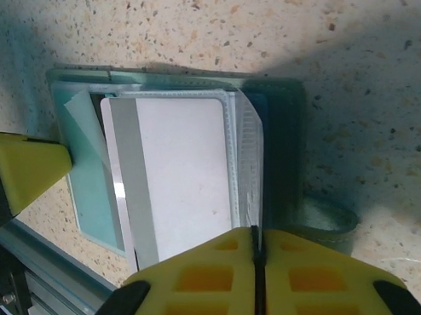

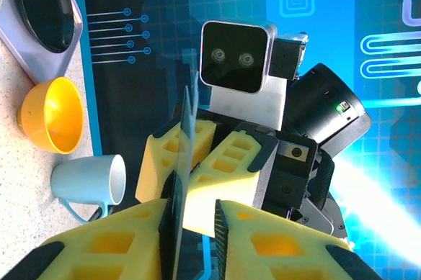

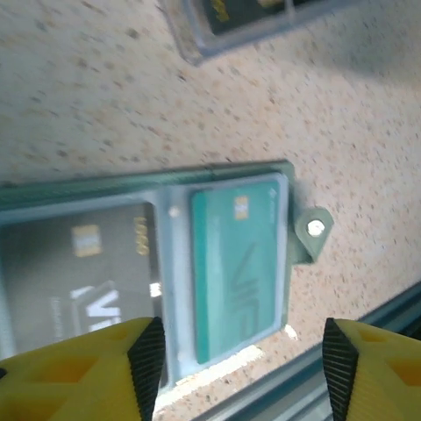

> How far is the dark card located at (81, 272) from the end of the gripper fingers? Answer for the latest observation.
2.6 in
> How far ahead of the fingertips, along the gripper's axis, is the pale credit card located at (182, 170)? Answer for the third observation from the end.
1.9 in
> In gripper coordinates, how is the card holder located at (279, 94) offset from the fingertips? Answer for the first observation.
0.3 in right; 1.2 in up; 1.5 in forward
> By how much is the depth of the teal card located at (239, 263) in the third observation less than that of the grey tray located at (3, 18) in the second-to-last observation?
7.6 in
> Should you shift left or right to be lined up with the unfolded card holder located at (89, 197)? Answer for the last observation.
left
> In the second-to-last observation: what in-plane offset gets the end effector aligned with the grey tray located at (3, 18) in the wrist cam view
9.8 in left; 0.6 in up
